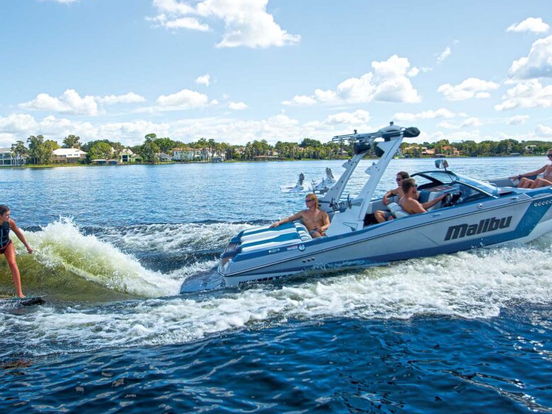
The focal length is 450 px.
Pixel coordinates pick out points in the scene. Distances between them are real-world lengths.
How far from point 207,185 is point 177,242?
32728 millimetres

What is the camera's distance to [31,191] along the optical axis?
4380 centimetres

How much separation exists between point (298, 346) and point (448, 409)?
215cm

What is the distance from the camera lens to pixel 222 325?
7.18 meters

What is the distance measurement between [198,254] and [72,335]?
605 centimetres

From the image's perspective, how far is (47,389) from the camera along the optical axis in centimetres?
528

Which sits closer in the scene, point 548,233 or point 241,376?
point 241,376

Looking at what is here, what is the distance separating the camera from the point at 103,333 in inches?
270

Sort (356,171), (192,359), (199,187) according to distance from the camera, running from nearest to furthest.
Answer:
(192,359) → (199,187) → (356,171)

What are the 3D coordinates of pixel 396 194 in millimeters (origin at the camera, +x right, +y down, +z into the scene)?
(3045, -323, 11528)

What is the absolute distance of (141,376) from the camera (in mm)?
5610

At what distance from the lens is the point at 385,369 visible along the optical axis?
19.2ft

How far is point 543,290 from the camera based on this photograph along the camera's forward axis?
8.33 metres

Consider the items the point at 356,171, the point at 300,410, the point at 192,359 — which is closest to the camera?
the point at 300,410

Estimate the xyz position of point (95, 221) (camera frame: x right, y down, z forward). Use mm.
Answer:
(-8796, 717, 21642)

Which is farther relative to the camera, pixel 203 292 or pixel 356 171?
pixel 356 171

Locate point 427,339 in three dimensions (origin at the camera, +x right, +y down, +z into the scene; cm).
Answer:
(216, 190, 661)

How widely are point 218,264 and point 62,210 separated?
19804 mm

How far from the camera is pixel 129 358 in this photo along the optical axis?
6.04m

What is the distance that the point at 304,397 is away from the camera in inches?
206

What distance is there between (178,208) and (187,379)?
22.1 metres

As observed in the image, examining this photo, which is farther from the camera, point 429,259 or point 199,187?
point 199,187

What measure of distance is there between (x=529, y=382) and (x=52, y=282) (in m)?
8.84
